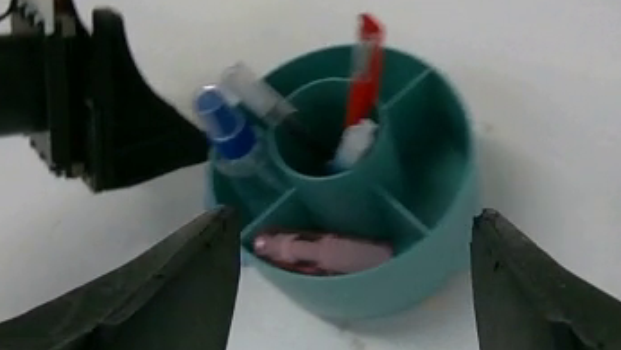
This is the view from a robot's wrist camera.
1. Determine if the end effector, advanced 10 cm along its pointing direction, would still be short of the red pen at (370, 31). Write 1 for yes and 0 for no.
1
